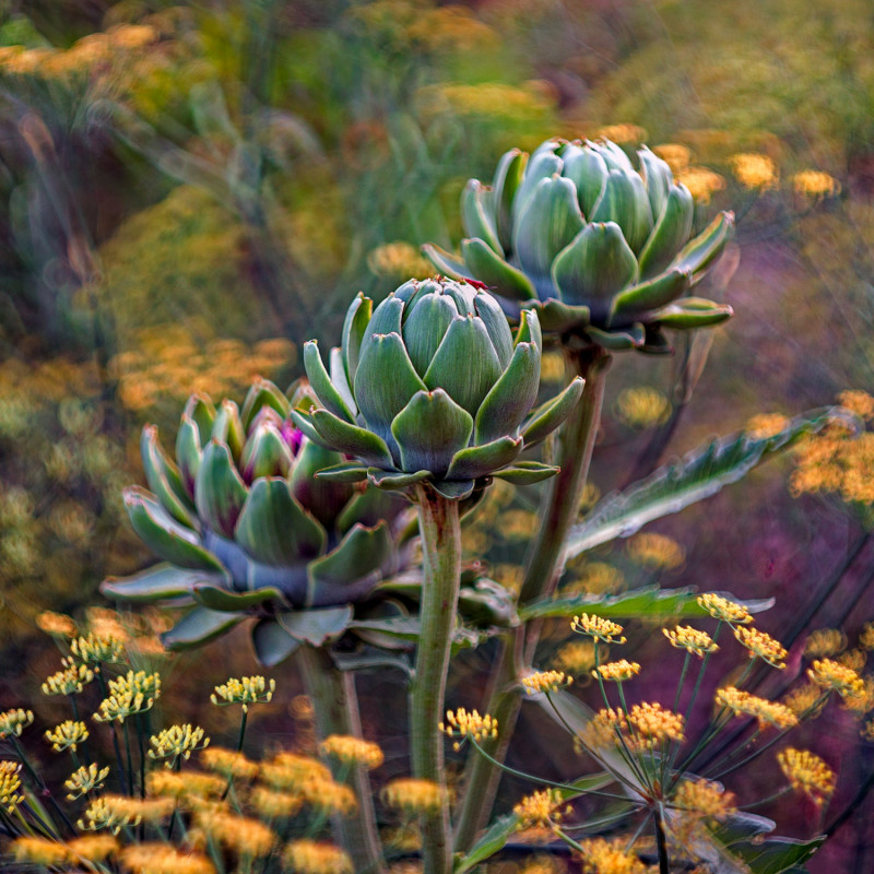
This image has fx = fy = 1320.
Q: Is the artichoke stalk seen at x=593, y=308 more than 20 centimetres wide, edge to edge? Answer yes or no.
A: No.
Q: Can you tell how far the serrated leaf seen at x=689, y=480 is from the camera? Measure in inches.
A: Its depth is about 18.7 inches.
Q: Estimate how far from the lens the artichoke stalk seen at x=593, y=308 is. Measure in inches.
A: Looks like 17.3 inches.
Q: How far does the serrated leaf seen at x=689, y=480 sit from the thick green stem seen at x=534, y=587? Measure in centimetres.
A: Roughly 7.0 centimetres.
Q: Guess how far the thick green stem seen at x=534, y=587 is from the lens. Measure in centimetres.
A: About 45.4 centimetres from the camera.
